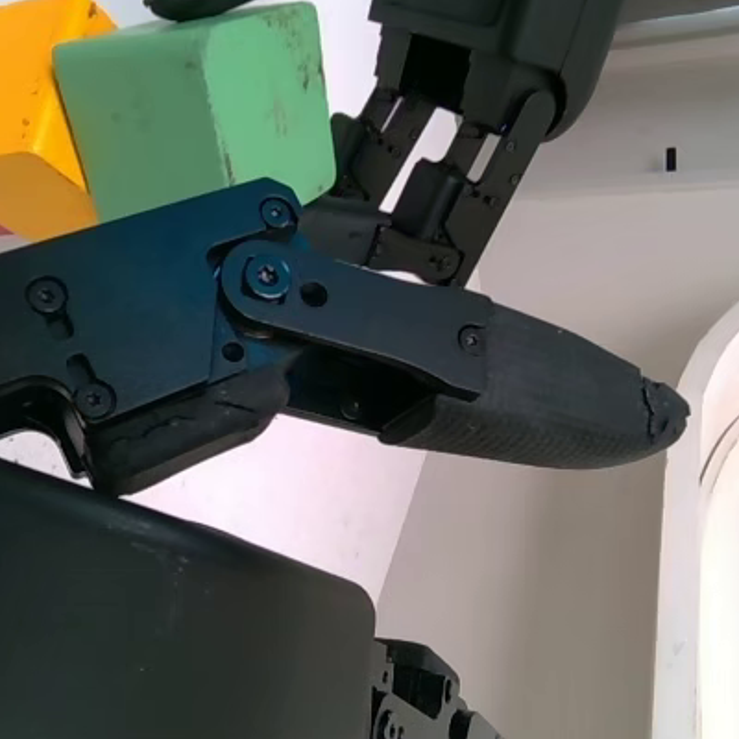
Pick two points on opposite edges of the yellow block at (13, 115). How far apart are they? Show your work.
Actual size ≈ 6.5 cm
Edge pixels: (2, 225), (25, 1)
Apparent size = sqrt((25 - 2)^2 + (225 - 1)^2) = 225 px
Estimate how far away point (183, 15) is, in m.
0.185
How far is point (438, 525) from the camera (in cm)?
106.7
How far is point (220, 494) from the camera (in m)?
0.450
